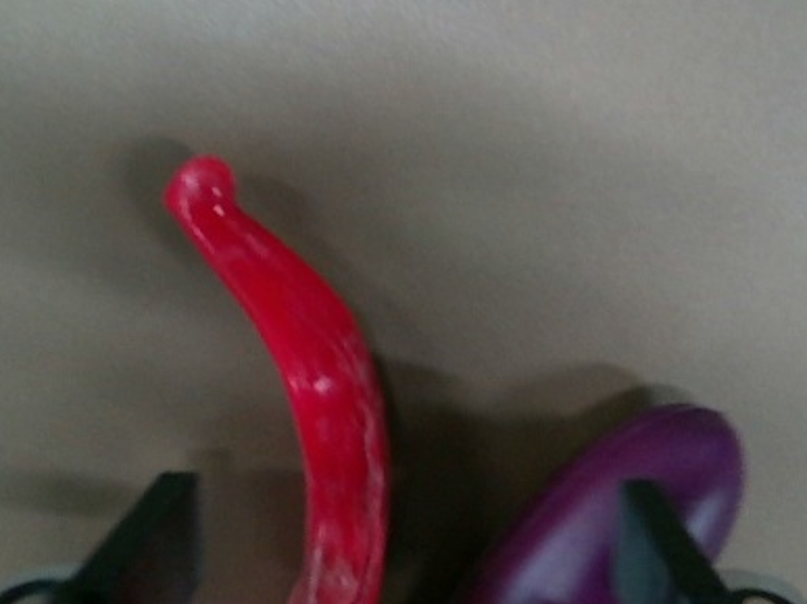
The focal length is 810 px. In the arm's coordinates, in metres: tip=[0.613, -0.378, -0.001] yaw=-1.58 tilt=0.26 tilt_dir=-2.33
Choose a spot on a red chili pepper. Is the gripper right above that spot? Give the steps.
Red chili pepper: pixel (311, 334)
Where the gripper would land: (403, 479)
Error right in the picture ≈ -0.016 m
Error up in the picture ≈ 0.040 m
Picture right, in the arm's axes = (cos(yaw), sin(yaw)) = (cos(-1.58), sin(-1.58)) = (-0.009, -1.000)
Picture up, in the arm's axes = (-sin(yaw), cos(yaw)) = (1.000, -0.009)
Move = error right × picture right + error up × picture up = -0.016 × (-0.009, -1.000) + 0.040 × (1.000, -0.009) = (0.040, 0.016) m
Goal = tip + move = (0.613, -0.378) + (0.040, 0.016) = (0.653, -0.362) m
Length of the move = √(0.040² + 0.016²) = 0.043 m
Lined up (within 0.02 m)? 0.043 ≥ 0.02, so no
